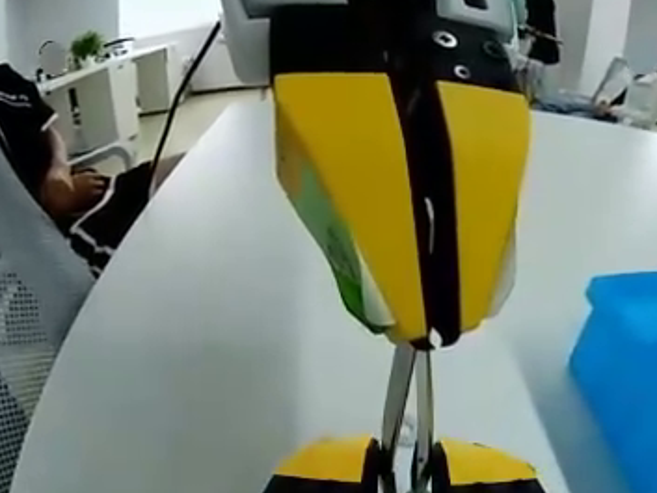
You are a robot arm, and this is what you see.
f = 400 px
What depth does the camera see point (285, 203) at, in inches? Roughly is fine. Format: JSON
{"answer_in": 13}
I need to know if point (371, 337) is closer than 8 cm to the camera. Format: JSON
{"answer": false}
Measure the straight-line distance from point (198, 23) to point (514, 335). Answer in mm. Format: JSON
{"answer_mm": 4530}
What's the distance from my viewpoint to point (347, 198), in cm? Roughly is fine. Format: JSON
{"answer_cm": 6}
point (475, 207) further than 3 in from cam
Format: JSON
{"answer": false}
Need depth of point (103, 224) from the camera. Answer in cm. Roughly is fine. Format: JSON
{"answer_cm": 72}
